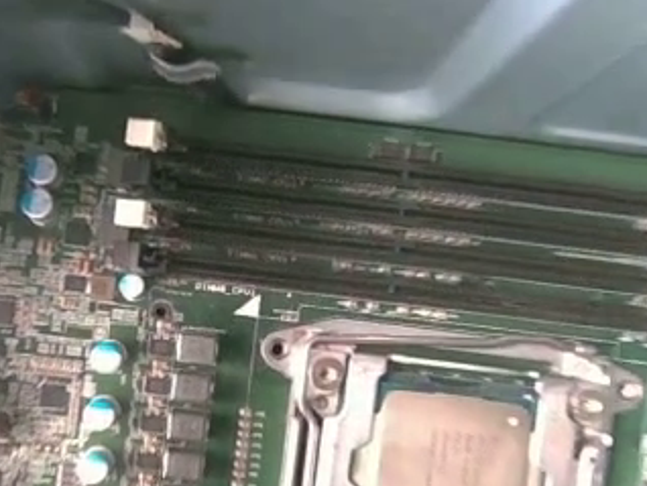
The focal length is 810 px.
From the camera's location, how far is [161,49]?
19.1cm

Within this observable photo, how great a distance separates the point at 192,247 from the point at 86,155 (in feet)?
0.13

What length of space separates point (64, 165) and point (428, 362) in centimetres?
11.2

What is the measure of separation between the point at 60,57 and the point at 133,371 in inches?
3.26

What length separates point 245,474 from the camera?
213 millimetres

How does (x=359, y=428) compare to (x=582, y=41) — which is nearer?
(x=582, y=41)

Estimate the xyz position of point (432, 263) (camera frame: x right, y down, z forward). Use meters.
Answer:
(0.029, 0.006, 0.224)

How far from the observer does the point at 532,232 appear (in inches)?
8.94

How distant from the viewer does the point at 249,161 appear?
21.9 cm

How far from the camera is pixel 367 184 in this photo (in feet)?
0.73

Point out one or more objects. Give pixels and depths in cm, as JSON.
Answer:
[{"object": "cpu", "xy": [448, 478], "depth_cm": 21.2}]

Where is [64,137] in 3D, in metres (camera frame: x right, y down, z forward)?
(-0.071, -0.029, 0.217)

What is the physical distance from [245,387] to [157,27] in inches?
3.75

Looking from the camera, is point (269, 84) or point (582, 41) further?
point (269, 84)

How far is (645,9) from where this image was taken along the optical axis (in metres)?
0.15

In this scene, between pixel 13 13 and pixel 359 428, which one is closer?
pixel 13 13

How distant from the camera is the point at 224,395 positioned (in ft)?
0.70

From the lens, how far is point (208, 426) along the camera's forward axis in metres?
0.21
